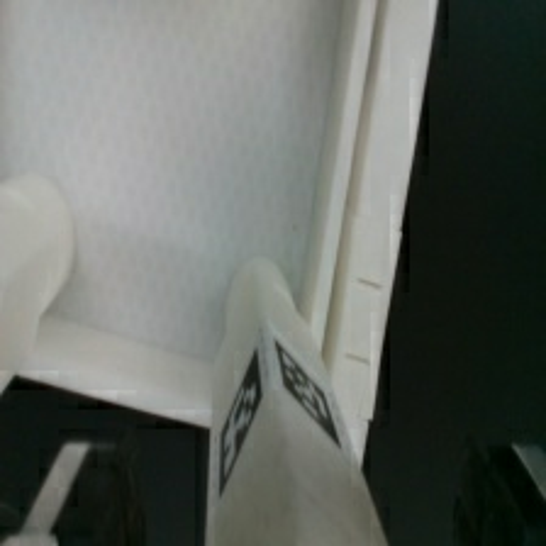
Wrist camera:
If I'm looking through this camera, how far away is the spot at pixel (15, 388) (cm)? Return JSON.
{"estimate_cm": 18.5}

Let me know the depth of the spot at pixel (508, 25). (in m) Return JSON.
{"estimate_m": 0.189}

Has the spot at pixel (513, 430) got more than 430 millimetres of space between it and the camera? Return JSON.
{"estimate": false}

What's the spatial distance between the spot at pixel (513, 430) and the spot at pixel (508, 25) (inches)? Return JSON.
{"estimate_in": 5.0}

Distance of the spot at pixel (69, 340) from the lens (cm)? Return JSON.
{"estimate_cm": 17.5}

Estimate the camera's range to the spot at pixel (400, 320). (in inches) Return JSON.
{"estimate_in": 8.1}

